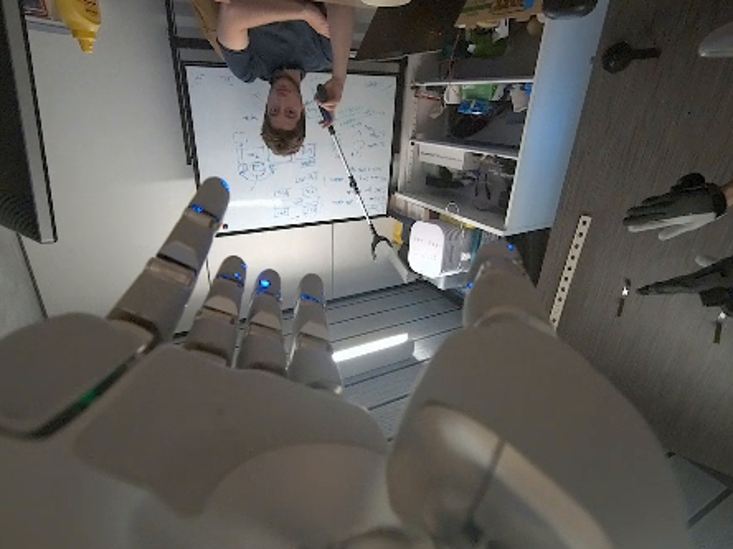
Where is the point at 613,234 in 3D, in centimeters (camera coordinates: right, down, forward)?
(97.0, -14.2, 154.2)

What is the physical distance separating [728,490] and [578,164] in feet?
4.305

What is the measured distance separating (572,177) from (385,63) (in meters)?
1.117

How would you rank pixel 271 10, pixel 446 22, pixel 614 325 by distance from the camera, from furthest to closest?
pixel 614 325, pixel 271 10, pixel 446 22

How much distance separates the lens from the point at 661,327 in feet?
4.948

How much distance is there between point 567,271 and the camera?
5.485 feet

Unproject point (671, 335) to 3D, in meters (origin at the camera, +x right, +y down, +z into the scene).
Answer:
(1.157, 0.220, 1.496)

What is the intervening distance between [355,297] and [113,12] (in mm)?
1953

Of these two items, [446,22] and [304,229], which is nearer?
[446,22]

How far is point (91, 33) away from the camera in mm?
673

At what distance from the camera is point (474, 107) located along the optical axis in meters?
1.907

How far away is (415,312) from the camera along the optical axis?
2.593 m

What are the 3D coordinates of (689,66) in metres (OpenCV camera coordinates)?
(1.046, -0.625, 1.308)

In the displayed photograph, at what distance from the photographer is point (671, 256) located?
4.734 ft

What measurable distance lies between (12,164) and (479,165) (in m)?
1.980

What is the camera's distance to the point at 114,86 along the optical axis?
5.438 feet

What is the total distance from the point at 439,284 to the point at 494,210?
1.685ft

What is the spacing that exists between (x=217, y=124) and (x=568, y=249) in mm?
1690

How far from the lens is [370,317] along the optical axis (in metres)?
2.481

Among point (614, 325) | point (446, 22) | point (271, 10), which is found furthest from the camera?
point (614, 325)

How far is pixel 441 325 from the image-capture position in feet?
8.180

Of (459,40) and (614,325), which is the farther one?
(459,40)
